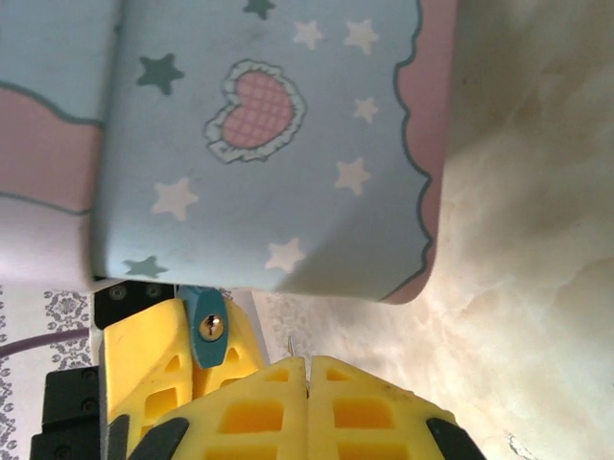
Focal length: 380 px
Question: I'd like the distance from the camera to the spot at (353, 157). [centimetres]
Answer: approximately 6.6 cm

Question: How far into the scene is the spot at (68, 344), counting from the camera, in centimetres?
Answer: approximately 68.7 cm

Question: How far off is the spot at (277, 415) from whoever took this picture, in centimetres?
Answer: approximately 7.0 cm

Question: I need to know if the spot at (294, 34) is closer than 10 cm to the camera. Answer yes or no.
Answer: yes

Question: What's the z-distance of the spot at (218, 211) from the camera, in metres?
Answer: approximately 0.063 m

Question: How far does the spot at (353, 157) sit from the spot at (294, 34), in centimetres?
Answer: approximately 2.3 cm

